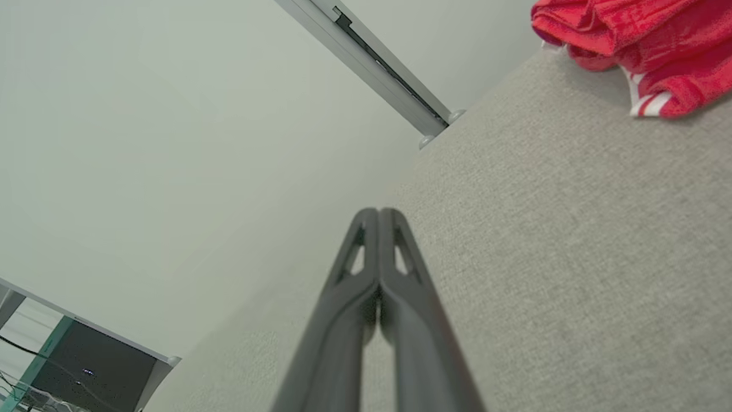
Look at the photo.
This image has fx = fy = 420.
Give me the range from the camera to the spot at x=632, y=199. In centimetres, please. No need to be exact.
It's about 20 centimetres away.
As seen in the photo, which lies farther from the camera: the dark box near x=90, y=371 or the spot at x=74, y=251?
That would be the dark box near x=90, y=371.
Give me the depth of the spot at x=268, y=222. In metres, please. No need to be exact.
Estimated at 0.88 metres.
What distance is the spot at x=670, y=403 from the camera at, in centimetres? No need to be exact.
Roughly 14 centimetres.
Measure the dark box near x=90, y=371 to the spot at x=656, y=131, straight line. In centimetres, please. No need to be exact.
Roughly 235 centimetres.
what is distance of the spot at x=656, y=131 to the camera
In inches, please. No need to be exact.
Estimated at 8 inches.
